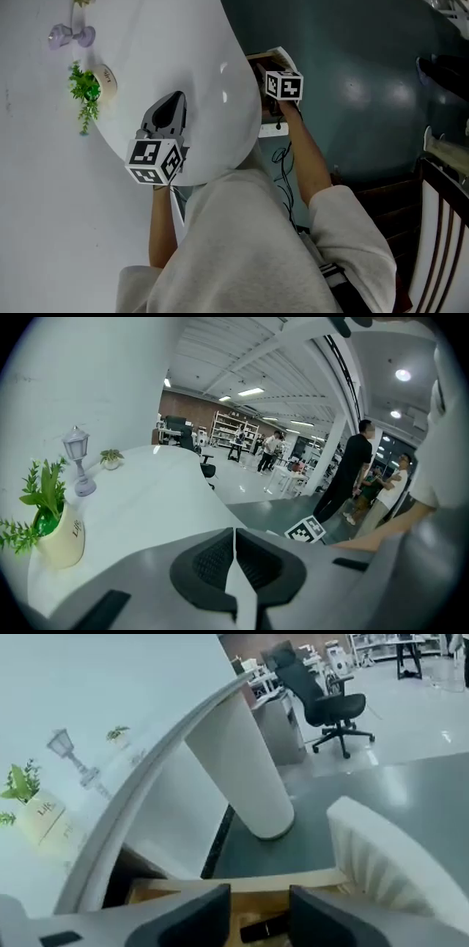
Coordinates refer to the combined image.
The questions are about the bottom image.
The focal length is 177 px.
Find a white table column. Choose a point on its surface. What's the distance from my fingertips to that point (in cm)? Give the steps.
Where the fingertips would meet: pixel (249, 881), depth ≈ 10.7 cm
White table column: pixel (249, 774), depth ≈ 68.6 cm
Ahead = object depth − fingertip depth = 68.6 − 10.7 = 57.9 cm
Right of the fingertips ≈ -3.5 cm
Down from the fingertips ≈ -14.5 cm
Distance = √(ahead² + right² + down²) = √(57.9² + (-3.5)² + (-14.5)²) = 59.8 cm
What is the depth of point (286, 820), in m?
0.925
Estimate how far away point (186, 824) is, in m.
0.810
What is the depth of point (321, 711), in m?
1.472
